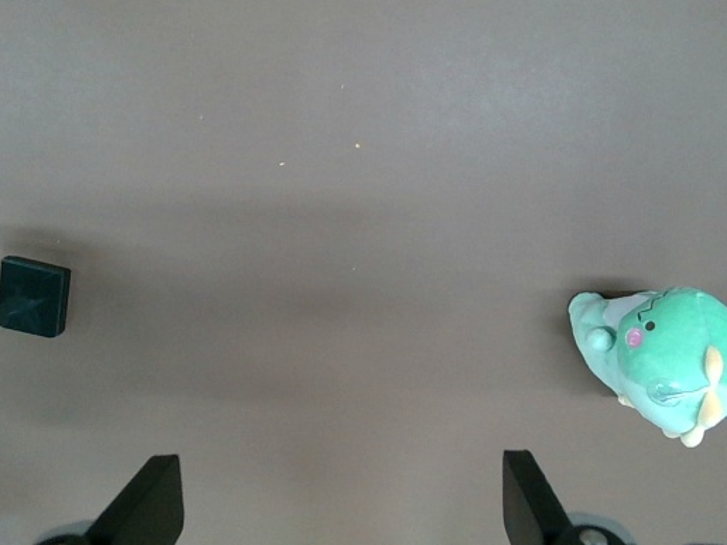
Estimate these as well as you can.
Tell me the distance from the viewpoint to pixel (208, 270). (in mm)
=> About 624 millimeters
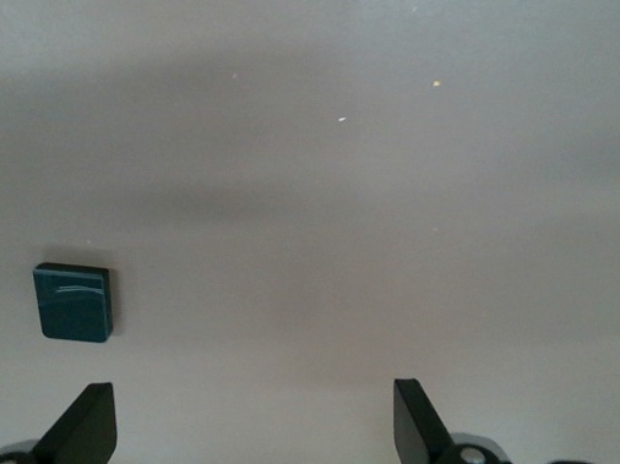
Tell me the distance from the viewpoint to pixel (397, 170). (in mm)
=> About 430 millimeters
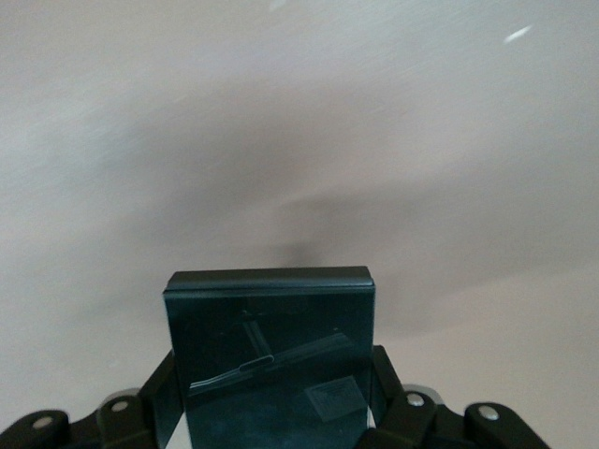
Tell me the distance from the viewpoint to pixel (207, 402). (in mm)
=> About 135 millimeters
